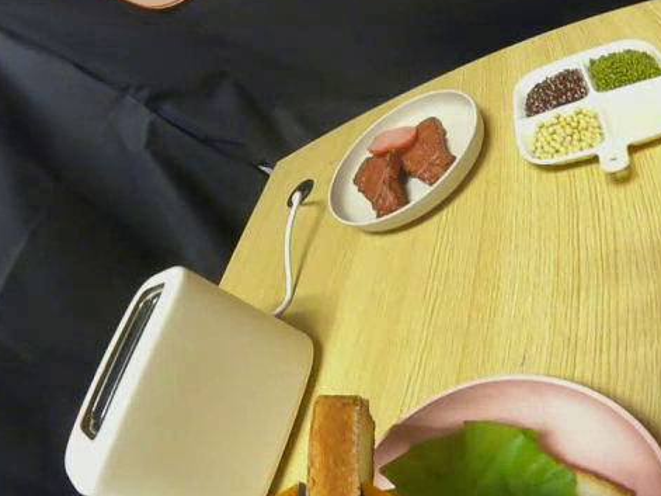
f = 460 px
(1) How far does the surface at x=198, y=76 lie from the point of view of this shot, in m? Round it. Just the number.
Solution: 0.97
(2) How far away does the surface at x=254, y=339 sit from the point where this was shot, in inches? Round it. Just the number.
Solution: 14
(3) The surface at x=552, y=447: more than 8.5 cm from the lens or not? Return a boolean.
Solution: true
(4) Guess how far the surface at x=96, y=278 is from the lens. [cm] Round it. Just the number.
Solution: 93
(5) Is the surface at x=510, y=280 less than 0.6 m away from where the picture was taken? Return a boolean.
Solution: true
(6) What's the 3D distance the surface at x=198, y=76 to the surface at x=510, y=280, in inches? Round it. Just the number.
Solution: 36
